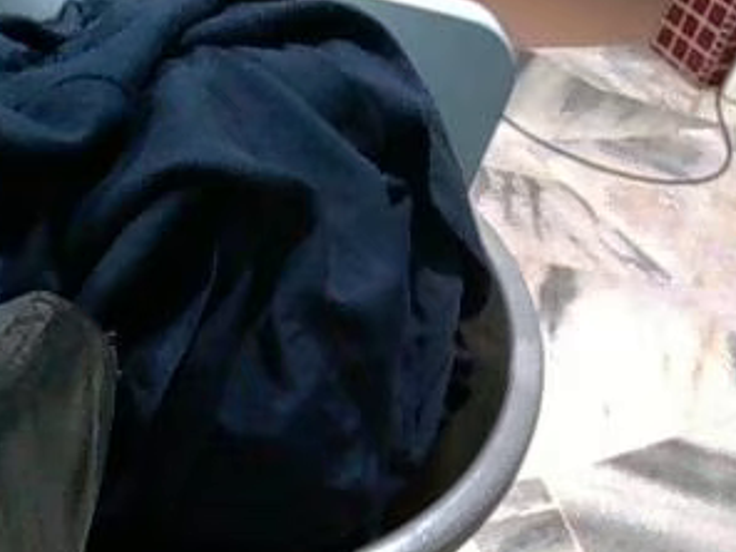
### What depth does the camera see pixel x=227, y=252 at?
11.7 inches

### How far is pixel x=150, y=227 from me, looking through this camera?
11.2 inches

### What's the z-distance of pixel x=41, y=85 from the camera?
12.1 inches

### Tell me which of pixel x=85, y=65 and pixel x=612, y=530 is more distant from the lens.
pixel x=612, y=530

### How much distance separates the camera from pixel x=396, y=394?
13.5 inches

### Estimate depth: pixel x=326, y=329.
12.4 inches

